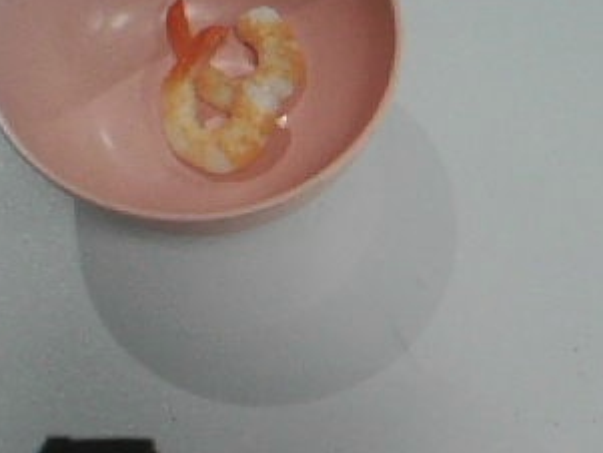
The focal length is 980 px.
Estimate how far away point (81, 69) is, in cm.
35.4
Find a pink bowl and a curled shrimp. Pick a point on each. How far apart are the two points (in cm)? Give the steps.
Pink bowl: at (75, 53), depth ≈ 35.1 cm
Curled shrimp: at (221, 147), depth ≈ 35.4 cm
Gap in the image plane ≈ 6.1 cm
Depth gap = 35.4 − 35.1 = 0.3 cm
Total distance = √(gap in the image plane² + depth gap²) = √(6.1² + 0.3²) = 6.1 cm
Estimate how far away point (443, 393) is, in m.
0.341
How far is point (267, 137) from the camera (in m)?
0.357
